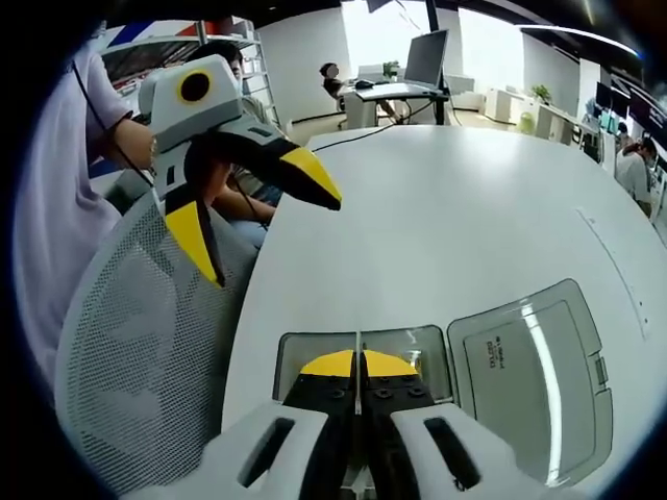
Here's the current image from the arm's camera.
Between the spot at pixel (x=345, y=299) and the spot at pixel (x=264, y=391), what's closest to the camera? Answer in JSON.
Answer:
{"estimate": "spot at pixel (x=264, y=391)"}
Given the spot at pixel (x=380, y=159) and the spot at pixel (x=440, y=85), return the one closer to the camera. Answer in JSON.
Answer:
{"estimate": "spot at pixel (x=380, y=159)"}
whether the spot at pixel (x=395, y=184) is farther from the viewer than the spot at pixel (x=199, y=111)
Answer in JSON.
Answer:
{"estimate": true}
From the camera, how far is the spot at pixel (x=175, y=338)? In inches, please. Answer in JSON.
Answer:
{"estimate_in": 6.3}
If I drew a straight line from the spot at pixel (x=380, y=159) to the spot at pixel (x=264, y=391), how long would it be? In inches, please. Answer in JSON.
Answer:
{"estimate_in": 17.2}
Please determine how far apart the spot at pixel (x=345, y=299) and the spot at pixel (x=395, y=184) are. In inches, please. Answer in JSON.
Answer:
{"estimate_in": 8.8}
